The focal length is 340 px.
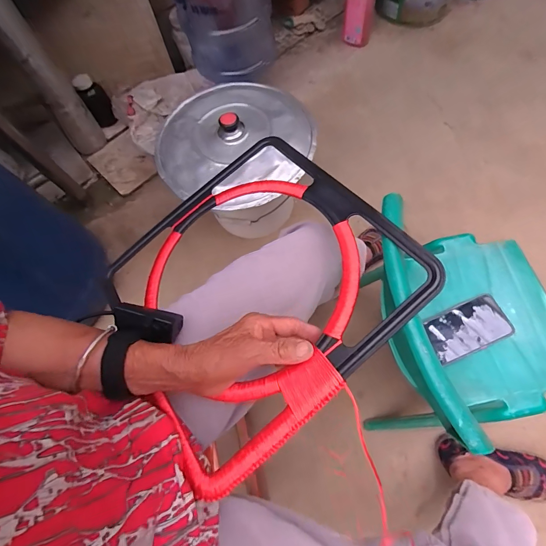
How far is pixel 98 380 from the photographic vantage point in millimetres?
340

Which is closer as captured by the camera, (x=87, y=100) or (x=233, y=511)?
(x=233, y=511)

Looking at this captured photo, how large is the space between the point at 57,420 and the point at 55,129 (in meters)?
1.235

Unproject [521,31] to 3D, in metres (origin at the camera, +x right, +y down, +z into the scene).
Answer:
(0.912, -0.887, 1.139)

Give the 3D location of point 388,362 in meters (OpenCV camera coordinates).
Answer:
(0.265, 0.202, 0.764)

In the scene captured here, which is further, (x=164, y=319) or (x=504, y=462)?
(x=504, y=462)

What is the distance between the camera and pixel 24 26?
2.634 feet

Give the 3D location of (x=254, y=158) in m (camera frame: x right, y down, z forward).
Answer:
(-0.036, -0.237, 0.681)

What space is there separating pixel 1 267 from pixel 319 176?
0.538 metres

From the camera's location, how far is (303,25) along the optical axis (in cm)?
119.6

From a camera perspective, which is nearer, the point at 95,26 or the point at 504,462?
the point at 504,462

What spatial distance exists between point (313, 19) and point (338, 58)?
0.199m

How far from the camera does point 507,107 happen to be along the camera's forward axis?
1.024m

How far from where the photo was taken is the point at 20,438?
22.7cm

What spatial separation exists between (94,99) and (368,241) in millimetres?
979

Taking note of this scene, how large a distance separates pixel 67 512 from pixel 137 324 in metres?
0.167

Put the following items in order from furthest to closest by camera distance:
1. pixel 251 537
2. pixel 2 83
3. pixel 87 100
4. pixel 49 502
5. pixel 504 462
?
pixel 87 100, pixel 2 83, pixel 504 462, pixel 251 537, pixel 49 502

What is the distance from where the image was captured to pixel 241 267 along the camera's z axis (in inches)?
17.29

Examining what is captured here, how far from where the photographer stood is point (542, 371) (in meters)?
0.521

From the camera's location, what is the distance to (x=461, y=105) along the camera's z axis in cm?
105.4

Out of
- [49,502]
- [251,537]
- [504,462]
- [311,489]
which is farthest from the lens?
[311,489]

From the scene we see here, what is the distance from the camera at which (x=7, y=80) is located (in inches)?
35.94

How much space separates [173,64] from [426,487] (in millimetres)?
1402
